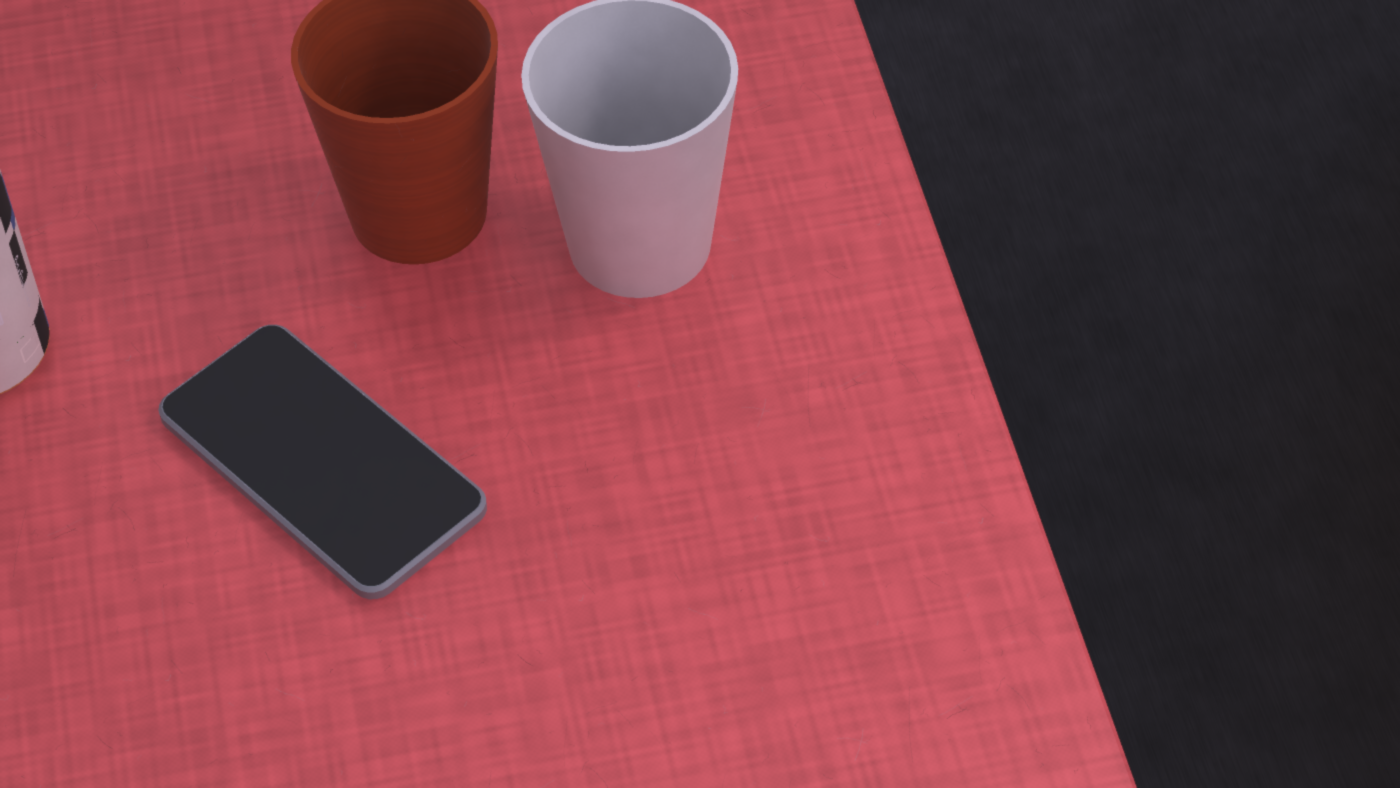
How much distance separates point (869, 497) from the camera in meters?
1.213

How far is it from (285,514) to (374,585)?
5.3cm

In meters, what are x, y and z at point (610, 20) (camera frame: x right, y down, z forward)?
(-0.038, -0.160, 1.249)

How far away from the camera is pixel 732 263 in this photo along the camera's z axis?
129.4 cm

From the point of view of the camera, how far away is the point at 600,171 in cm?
120.4

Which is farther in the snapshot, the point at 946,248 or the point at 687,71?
the point at 946,248

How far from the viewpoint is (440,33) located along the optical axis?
1275 millimetres

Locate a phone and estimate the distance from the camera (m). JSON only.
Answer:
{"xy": [323, 460], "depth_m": 1.221}

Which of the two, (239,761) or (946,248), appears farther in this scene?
(946,248)

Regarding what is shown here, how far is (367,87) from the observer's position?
129.3 centimetres

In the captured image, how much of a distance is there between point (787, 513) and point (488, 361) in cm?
15.3

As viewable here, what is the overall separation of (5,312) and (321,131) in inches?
6.02

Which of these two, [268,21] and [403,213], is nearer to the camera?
[403,213]

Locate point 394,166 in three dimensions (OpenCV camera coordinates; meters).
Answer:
(-0.130, -0.096, 1.233)

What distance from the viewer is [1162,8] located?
270.8cm

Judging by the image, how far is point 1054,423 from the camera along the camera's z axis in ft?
7.914

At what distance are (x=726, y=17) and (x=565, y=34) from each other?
166 mm

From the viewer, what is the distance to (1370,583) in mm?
2307
